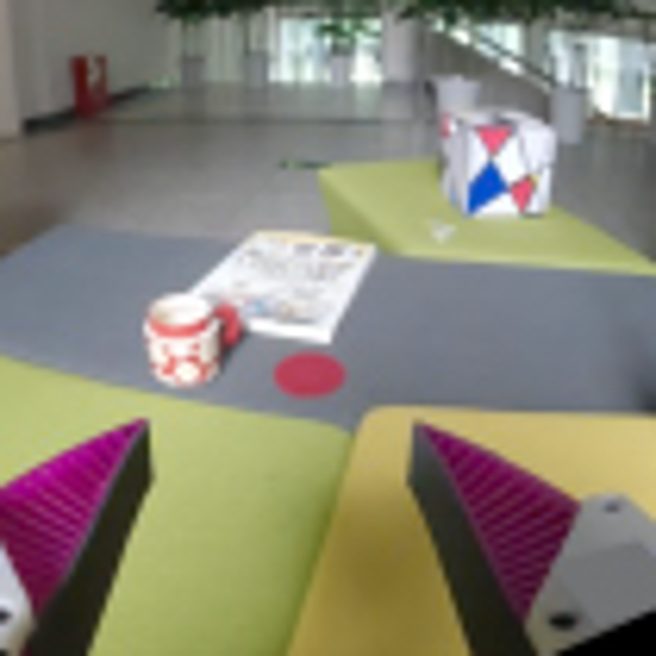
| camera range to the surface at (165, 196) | 259.6cm |
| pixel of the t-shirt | t-shirt not visible |
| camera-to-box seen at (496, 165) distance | 111.7cm |
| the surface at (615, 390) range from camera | 66.7cm |
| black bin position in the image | no black bin in this image |
